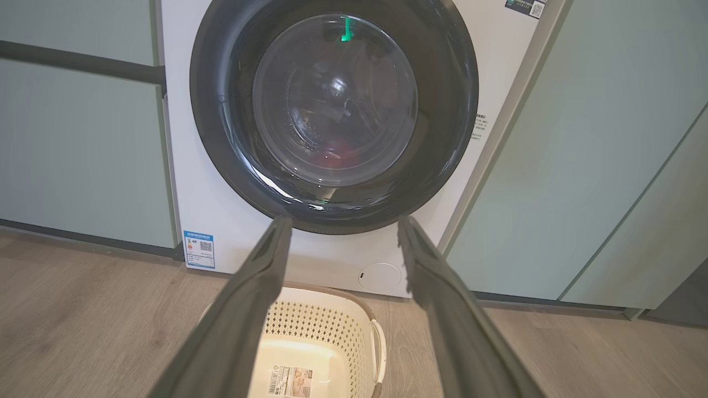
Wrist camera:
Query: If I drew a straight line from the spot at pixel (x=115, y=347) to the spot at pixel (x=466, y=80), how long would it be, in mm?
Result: Best guess: 829 mm.
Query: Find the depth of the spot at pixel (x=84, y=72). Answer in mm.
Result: Roughly 459 mm from the viewpoint.
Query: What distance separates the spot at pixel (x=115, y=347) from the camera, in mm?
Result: Close to 515 mm.
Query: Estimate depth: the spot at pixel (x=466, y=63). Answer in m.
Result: It's 0.430 m away.
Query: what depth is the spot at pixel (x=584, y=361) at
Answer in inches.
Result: 28.0 in.
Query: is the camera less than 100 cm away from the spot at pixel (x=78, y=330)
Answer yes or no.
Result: Yes
